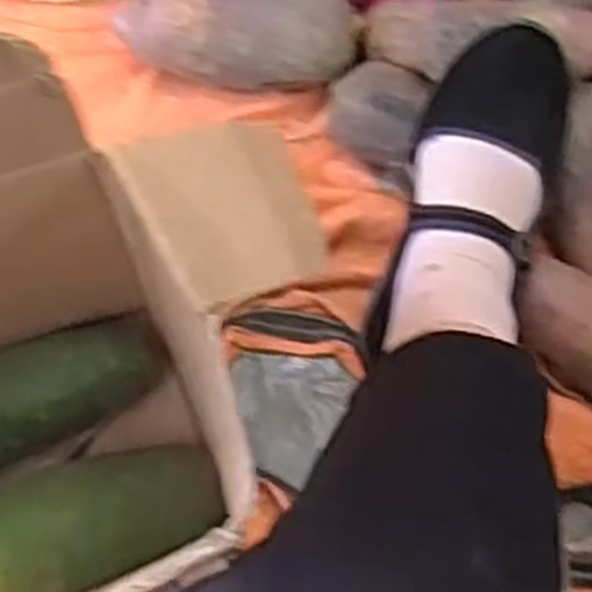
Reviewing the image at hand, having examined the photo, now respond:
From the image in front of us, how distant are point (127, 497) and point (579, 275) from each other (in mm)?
315

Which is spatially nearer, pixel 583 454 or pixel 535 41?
pixel 535 41

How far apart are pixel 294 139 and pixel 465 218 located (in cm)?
16.7

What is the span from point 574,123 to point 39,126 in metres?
0.46

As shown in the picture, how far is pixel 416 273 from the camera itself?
595mm

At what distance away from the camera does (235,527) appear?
1.035 feet

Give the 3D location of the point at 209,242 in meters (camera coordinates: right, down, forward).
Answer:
(-0.029, -0.018, 0.341)

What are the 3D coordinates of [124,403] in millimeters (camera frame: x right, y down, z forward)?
(-94, 59, 567)

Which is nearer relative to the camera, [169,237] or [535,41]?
[169,237]

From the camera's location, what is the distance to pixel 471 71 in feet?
2.04

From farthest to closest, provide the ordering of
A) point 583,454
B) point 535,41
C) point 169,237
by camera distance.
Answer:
point 583,454 → point 535,41 → point 169,237

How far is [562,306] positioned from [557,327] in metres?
0.01

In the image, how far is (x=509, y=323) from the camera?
0.60 m

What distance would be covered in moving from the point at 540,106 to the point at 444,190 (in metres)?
0.08

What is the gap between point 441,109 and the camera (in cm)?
63.4

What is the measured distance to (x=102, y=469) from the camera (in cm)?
50.1

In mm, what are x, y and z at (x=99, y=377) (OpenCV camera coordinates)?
(-104, 43, 548)

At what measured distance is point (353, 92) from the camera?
0.69 m

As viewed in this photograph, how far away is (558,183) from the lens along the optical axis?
0.67 metres

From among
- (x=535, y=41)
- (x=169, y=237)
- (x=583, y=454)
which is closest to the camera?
(x=169, y=237)

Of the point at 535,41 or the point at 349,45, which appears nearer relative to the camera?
the point at 535,41

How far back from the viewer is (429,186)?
0.63 m

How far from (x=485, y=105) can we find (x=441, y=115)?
0.090ft
